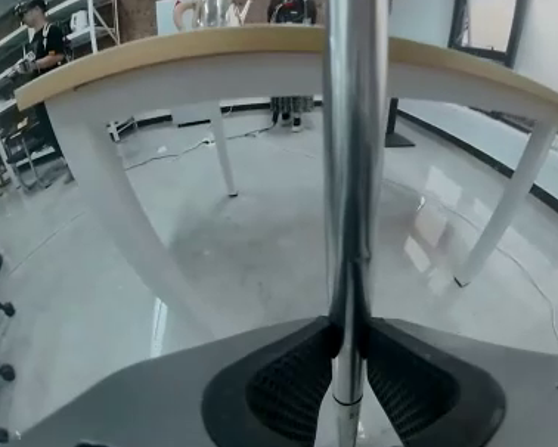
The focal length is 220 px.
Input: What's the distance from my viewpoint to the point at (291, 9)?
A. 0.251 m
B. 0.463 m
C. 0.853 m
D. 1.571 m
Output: D
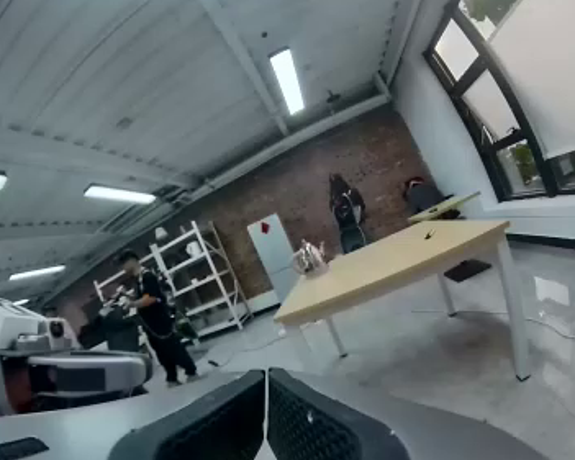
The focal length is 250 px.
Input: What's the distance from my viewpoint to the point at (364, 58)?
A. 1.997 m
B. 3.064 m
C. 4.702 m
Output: B
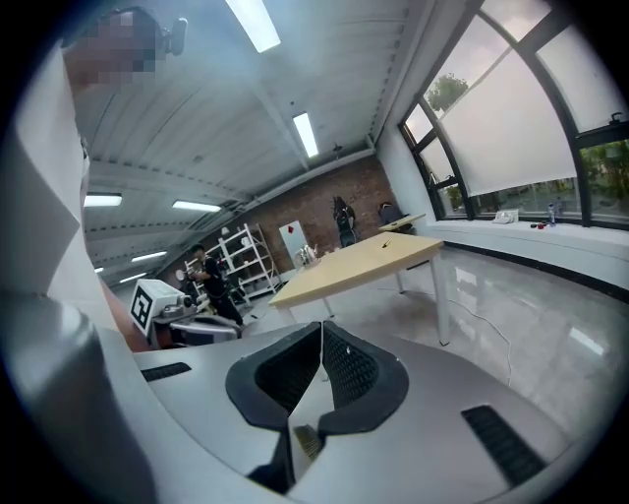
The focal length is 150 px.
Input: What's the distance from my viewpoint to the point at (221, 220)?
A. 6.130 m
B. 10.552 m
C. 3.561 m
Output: C
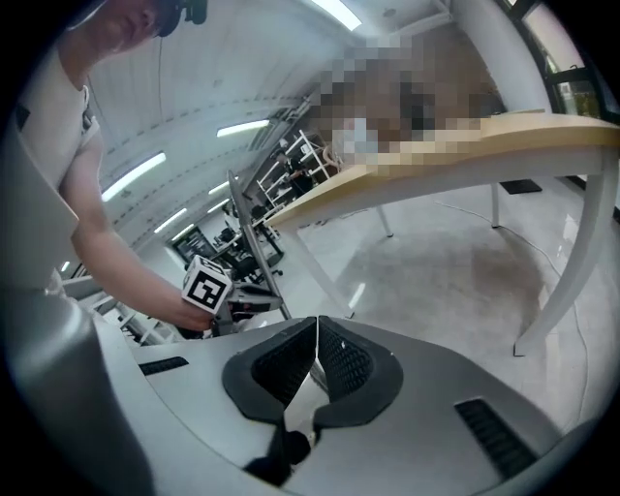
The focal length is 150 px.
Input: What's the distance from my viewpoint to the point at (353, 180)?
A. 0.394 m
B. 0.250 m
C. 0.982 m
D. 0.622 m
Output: B
